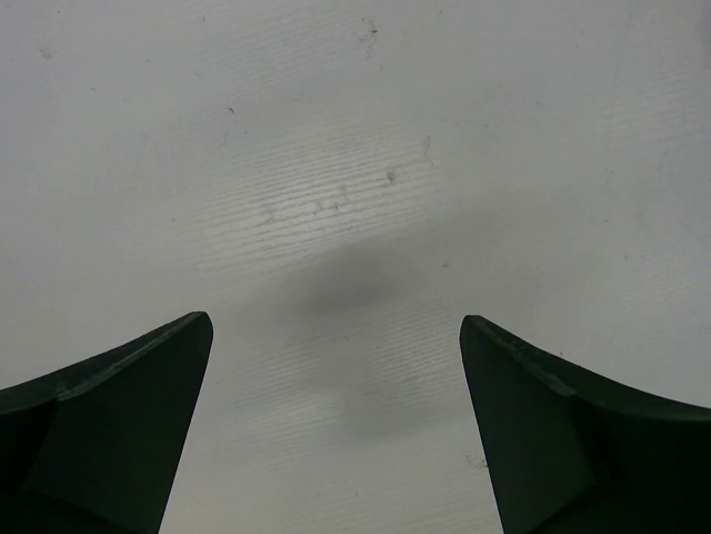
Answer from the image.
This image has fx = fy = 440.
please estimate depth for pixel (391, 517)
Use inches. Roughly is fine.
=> Approx. 11 in.
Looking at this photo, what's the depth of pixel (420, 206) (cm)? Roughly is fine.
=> Approx. 26 cm.
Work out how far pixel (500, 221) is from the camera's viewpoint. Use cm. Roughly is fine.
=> Approx. 26 cm.
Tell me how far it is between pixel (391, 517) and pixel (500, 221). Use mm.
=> Approx. 201 mm.
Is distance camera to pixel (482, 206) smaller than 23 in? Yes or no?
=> Yes.
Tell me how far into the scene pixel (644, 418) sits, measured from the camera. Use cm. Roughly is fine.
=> Approx. 6 cm.
